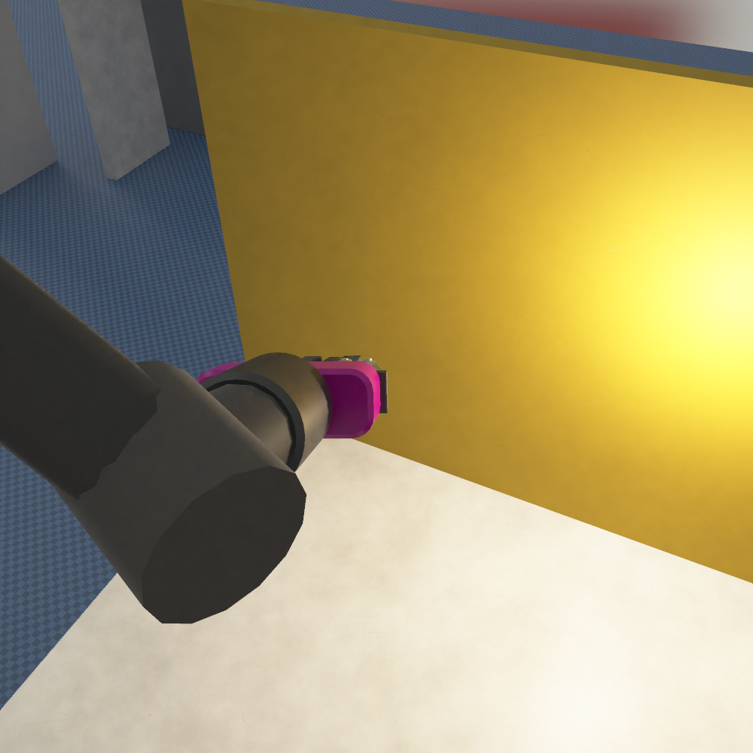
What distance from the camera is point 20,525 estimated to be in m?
1.78

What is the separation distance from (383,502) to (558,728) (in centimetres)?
29.8

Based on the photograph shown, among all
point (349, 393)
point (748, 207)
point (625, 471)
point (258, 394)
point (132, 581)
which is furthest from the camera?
point (625, 471)

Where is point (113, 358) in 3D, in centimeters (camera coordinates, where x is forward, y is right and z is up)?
(23.7, -8.1, 0.6)

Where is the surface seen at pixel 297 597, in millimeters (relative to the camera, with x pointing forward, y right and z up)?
(793, -81, -227)

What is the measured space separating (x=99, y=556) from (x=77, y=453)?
1631 mm

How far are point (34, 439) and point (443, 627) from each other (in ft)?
2.01

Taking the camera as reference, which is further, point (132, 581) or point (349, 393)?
point (349, 393)

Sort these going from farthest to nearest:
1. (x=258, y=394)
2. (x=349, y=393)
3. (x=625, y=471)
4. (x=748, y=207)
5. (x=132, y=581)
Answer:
(x=625, y=471), (x=748, y=207), (x=349, y=393), (x=258, y=394), (x=132, y=581)

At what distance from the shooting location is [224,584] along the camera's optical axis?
23.9cm

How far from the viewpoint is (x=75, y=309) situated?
238.2cm

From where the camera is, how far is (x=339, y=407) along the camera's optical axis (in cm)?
38.3

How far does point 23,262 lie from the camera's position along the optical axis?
101.29 inches

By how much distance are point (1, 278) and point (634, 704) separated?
2.219ft

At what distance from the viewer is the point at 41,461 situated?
0.747 feet

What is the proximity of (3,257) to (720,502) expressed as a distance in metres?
0.70

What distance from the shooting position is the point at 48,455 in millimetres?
225

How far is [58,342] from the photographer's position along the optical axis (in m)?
0.23

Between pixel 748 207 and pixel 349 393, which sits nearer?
pixel 349 393

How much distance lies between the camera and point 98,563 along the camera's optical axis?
170.5 cm

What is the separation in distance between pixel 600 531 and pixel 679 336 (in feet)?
0.92

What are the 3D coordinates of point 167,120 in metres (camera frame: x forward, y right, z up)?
(3.282, -0.887, 1.085)
